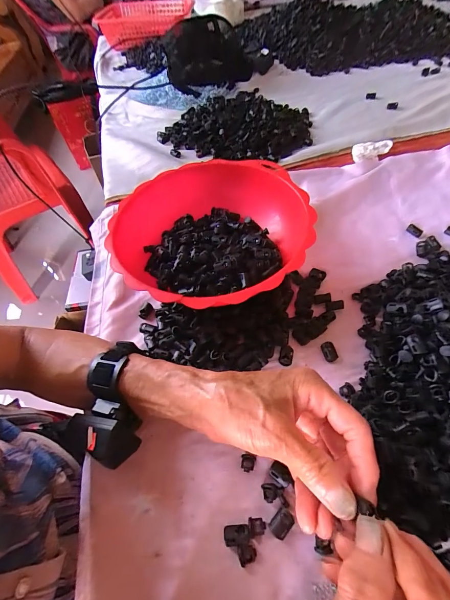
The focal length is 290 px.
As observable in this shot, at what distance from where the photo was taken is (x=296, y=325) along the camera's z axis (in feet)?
1.099

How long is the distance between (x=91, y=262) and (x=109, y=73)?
21.53 inches

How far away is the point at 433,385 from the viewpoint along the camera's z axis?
0.255 m

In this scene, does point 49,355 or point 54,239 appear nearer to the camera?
point 49,355

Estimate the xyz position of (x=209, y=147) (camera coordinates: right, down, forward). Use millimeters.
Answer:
(-28, -287, 553)

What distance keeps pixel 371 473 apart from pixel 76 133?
1.711 m

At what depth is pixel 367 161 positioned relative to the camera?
1.629ft

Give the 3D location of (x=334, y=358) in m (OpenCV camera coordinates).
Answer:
(0.117, 0.062, 0.311)

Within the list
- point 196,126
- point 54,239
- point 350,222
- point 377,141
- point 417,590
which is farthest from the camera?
point 54,239

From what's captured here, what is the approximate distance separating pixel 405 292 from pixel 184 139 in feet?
1.628

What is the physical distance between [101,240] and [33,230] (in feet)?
3.241

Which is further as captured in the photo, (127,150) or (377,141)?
(127,150)

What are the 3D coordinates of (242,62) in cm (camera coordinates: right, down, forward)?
(4.3, -58.6, 72.0)

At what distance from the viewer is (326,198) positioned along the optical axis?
440 millimetres

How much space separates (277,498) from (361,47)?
3.325 ft

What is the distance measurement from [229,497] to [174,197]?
0.383 meters

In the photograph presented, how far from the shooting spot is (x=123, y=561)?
0.751 ft

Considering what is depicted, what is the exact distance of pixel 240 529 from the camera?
23.1cm

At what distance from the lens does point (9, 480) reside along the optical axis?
0.256m

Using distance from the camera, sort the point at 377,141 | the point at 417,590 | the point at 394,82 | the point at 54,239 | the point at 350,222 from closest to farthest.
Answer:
the point at 417,590 → the point at 350,222 → the point at 377,141 → the point at 394,82 → the point at 54,239

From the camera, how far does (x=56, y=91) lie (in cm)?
128.8

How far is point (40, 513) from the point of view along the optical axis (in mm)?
265

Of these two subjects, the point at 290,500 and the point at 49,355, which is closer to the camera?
the point at 290,500
